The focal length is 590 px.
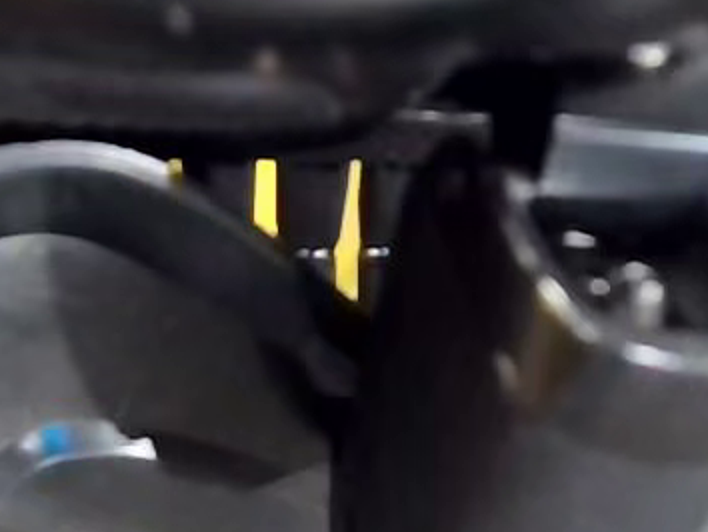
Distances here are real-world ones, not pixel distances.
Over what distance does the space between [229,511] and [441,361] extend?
0.186ft

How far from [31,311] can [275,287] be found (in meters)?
0.03

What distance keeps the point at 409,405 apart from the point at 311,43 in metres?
0.03

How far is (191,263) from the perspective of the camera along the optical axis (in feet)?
0.25

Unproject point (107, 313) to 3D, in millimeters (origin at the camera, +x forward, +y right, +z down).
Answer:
(77, -33, 6)

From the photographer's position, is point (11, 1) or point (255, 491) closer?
point (11, 1)

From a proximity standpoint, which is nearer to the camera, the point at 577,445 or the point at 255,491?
the point at 577,445

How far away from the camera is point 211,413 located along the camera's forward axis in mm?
83

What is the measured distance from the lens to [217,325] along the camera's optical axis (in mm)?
79

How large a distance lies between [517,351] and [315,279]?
4.0 centimetres

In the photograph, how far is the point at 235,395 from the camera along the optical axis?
83 mm

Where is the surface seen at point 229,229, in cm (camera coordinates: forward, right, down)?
(7.2, -1.5, -0.4)

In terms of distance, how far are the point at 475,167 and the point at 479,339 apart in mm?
15

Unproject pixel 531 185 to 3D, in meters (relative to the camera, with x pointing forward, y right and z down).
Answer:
(0.048, 0.013, -0.006)

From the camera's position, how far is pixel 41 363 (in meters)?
0.08

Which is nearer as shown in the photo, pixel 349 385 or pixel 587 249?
pixel 587 249

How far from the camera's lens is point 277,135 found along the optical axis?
5.6cm

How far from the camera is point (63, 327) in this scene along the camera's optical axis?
0.08 m

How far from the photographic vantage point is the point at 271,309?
0.08 m

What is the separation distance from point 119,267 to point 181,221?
12 millimetres

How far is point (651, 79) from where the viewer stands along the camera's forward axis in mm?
46
